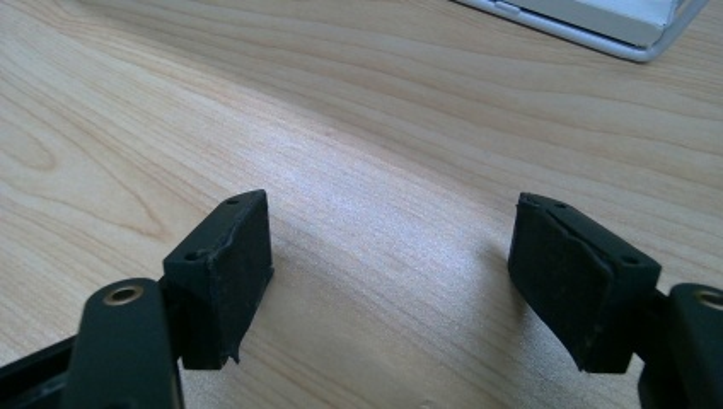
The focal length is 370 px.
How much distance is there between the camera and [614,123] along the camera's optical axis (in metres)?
0.131

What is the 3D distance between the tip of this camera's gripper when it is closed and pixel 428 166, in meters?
0.027

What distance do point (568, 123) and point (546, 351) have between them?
0.080m

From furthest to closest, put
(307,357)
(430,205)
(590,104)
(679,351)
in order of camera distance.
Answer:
(590,104) → (430,205) → (307,357) → (679,351)

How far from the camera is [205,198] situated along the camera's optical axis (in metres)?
0.116

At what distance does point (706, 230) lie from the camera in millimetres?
111

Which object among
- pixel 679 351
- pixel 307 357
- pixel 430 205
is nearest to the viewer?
pixel 679 351

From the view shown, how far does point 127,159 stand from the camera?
4.81 inches

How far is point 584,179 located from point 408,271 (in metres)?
0.067

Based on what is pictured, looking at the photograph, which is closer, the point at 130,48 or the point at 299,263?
the point at 299,263

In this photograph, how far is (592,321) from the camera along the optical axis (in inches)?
2.61

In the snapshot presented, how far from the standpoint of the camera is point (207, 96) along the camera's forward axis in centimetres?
13.5

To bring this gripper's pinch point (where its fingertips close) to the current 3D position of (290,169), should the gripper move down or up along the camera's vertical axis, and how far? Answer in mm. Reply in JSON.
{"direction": "up", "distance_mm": 20}

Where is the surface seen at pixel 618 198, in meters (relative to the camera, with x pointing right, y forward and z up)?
(0.082, 0.117, 0.002)

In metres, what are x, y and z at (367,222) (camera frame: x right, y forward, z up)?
(0.002, 0.112, -0.005)

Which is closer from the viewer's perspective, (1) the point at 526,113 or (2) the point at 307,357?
(2) the point at 307,357

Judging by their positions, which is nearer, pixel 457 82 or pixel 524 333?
pixel 524 333

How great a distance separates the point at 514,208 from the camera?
115 mm

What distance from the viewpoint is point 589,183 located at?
119 mm

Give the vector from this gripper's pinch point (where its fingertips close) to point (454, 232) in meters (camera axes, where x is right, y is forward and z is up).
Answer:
(0.019, -0.002, 0.000)

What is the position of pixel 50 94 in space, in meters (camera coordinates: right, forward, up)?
(-0.114, 0.136, 0.041)

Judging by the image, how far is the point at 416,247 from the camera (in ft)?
0.355

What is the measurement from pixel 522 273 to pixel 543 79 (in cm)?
8.7

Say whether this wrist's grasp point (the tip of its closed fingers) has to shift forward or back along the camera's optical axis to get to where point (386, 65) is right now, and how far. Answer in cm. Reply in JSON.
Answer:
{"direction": "forward", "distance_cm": 3.1}

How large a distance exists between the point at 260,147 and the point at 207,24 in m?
0.070

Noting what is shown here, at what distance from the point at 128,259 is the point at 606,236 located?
0.120 metres

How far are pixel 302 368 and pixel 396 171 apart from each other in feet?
0.213
